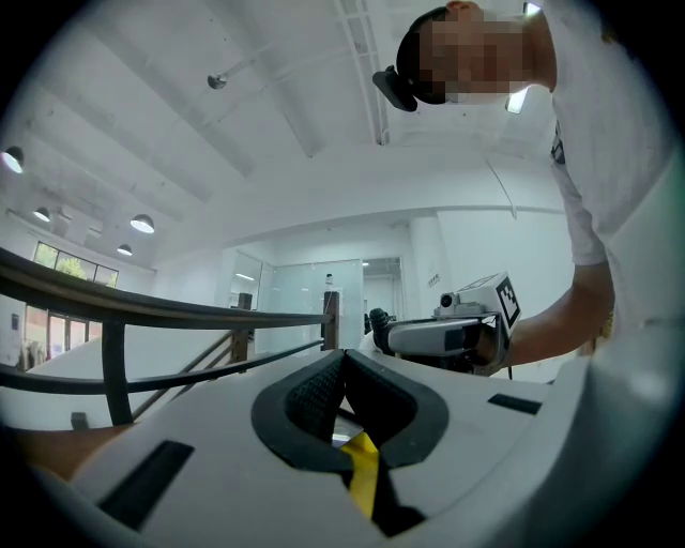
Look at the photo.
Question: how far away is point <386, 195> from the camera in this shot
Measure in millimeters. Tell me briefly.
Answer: Point <386, 195> lies at roughly 2101 mm from the camera.

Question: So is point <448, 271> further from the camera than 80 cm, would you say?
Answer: yes

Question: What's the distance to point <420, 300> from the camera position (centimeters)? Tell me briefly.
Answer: The distance from the camera to point <420, 300> is 342.8 cm.

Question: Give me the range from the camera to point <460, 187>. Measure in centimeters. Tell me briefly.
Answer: From the lens, point <460, 187> is about 186.3 cm away.

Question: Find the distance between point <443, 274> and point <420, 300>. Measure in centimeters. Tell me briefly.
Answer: As the crow flies, point <443, 274> to point <420, 300> is 163.4 cm.

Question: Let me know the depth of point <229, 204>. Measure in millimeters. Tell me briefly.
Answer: Point <229, 204> lies at roughly 3020 mm from the camera.

